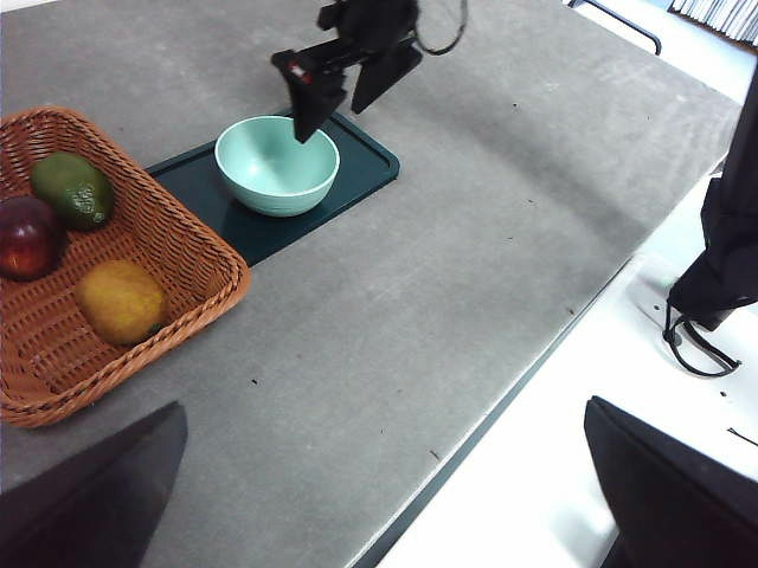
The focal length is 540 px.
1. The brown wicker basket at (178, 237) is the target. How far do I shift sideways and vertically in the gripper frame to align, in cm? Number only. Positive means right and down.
-18.0, 5.2
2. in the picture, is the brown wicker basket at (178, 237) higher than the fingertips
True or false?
true
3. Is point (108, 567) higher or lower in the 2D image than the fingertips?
lower
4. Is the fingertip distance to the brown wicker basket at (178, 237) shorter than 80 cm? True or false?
true
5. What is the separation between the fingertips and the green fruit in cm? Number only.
44.1
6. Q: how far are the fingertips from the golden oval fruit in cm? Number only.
34.6
